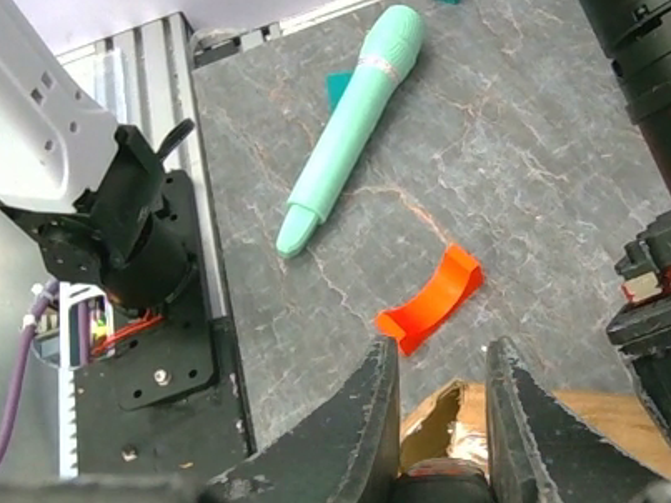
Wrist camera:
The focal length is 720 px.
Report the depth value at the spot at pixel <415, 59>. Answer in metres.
0.597 m
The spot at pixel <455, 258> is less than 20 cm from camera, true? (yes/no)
no
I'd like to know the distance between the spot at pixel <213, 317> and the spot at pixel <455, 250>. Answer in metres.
0.183 m
